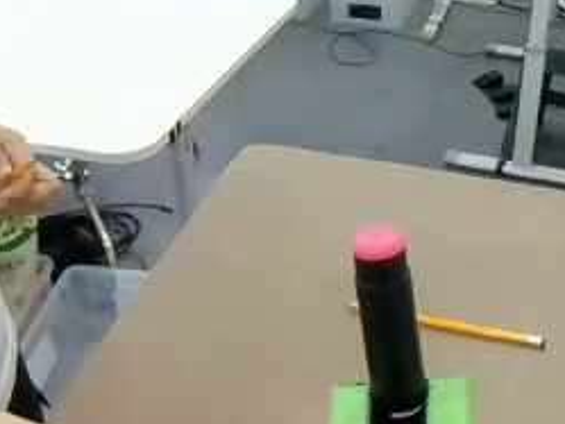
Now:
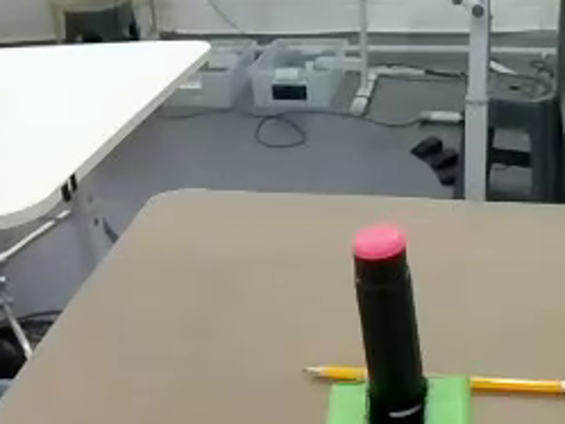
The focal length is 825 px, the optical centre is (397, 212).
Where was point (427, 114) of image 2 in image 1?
[493, 47]
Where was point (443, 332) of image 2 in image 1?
[450, 288]
